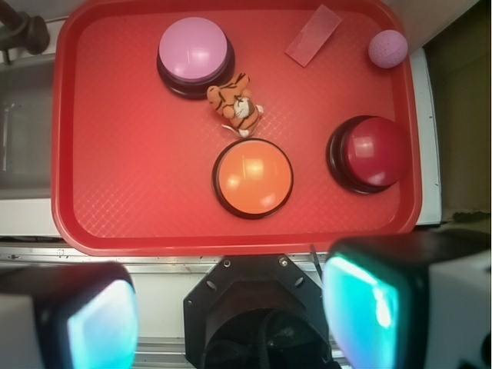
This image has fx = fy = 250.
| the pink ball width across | 1.6 in |
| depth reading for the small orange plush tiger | 10.0 in |
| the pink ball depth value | 10.2 in |
